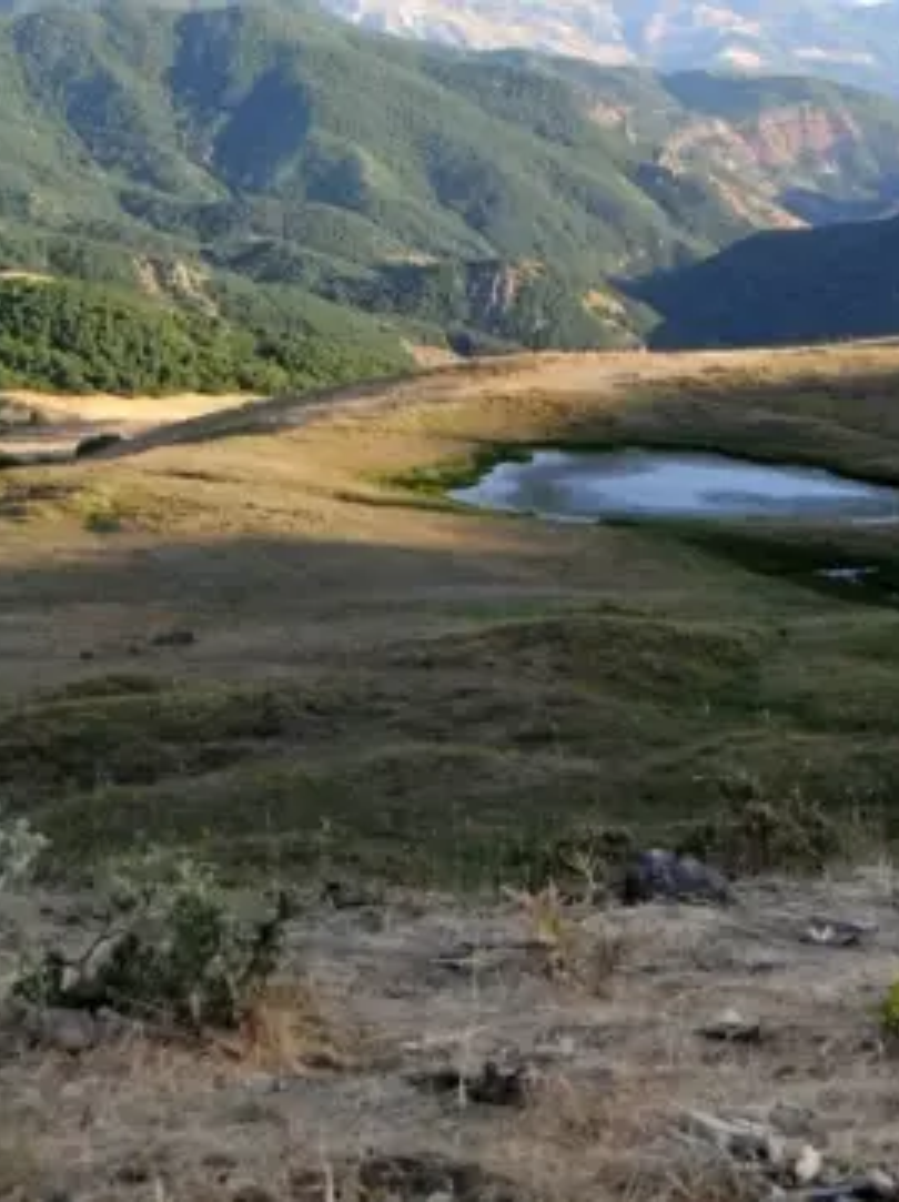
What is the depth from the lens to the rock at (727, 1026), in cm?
811.7
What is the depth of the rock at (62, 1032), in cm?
758.8
